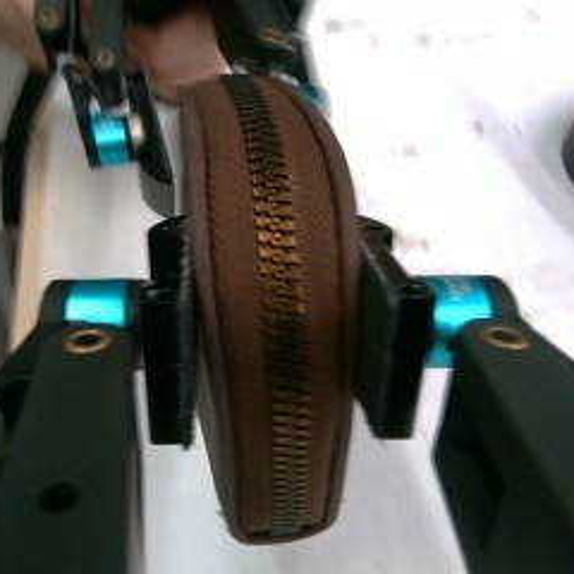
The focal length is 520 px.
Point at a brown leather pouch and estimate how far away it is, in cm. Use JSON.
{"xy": [269, 202], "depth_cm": 8.6}
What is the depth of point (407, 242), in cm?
24.9
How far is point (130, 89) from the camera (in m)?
0.155
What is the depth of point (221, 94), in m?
0.101
